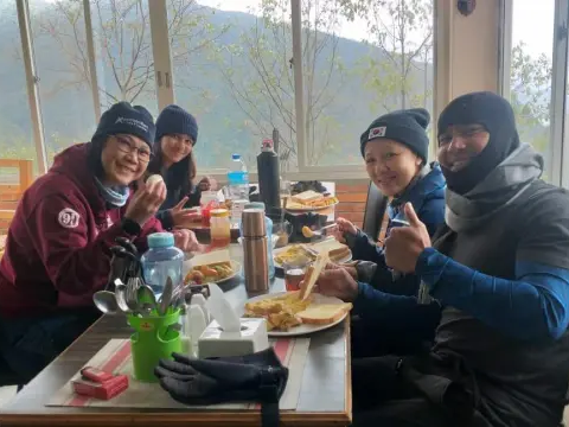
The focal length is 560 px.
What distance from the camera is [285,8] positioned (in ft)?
11.9

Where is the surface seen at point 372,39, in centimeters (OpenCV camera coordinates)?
(56, -111, 355)

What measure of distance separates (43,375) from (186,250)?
32.5 inches

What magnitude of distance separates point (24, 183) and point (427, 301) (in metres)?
2.85

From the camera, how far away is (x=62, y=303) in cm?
165

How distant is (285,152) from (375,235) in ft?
4.75

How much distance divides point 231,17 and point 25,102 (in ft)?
5.14

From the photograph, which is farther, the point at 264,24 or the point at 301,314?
the point at 264,24

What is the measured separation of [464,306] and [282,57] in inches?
113

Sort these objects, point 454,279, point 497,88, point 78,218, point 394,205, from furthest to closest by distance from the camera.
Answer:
1. point 497,88
2. point 394,205
3. point 78,218
4. point 454,279

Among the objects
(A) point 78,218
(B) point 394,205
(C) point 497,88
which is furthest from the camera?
(C) point 497,88

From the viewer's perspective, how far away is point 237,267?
1592 millimetres

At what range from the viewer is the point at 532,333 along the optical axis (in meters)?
1.09

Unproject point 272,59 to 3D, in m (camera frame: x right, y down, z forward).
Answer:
(-0.08, -1.02, 3.70)

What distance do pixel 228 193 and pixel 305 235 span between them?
1036mm

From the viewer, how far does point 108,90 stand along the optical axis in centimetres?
384

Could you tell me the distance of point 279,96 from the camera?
3749 millimetres

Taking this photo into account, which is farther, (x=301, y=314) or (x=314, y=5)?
(x=314, y=5)

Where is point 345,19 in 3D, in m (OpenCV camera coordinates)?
(0.39, -1.24, 3.57)

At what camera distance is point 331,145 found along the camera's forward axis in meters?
3.78

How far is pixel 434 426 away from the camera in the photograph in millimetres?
1134

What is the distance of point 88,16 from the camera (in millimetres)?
3718
